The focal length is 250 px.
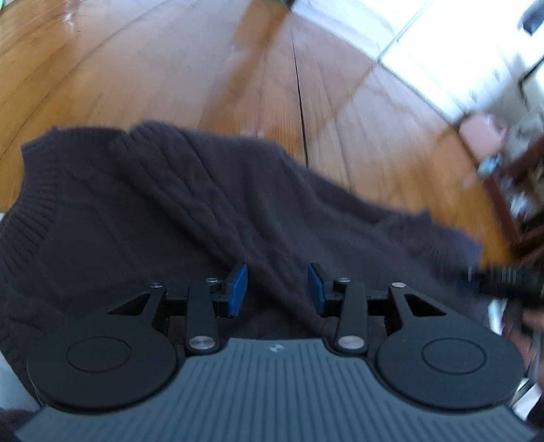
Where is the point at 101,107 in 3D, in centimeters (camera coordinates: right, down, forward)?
(-18.1, -11.8, 19.5)

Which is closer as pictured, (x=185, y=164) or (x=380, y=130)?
(x=185, y=164)

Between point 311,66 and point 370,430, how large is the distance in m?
0.59

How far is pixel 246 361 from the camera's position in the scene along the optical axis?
5.7 centimetres

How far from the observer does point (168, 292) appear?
0.305ft

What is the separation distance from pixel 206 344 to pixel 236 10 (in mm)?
745

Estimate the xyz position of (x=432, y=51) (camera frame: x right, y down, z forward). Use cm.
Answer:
(73.6, -80.7, 82.3)

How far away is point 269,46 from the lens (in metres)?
0.44

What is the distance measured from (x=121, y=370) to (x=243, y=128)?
27.5 cm

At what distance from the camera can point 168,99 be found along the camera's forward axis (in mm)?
243

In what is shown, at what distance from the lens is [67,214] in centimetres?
13.5

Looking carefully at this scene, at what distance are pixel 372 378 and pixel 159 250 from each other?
159 mm

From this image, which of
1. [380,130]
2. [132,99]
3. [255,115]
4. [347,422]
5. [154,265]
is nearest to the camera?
[347,422]

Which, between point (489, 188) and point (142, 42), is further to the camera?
point (489, 188)

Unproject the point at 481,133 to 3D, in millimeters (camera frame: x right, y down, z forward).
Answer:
(1106, -480, 974)

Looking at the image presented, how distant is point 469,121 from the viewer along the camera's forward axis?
1051mm

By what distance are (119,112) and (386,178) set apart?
39.5cm

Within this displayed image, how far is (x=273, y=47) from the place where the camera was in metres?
0.44

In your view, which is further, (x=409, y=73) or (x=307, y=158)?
(x=409, y=73)

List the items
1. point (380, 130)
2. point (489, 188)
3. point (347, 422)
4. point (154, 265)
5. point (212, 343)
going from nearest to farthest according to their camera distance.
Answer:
1. point (347, 422)
2. point (212, 343)
3. point (154, 265)
4. point (380, 130)
5. point (489, 188)

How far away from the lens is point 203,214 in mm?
179

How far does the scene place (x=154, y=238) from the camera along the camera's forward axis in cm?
16.9

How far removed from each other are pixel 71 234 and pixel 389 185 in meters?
0.42
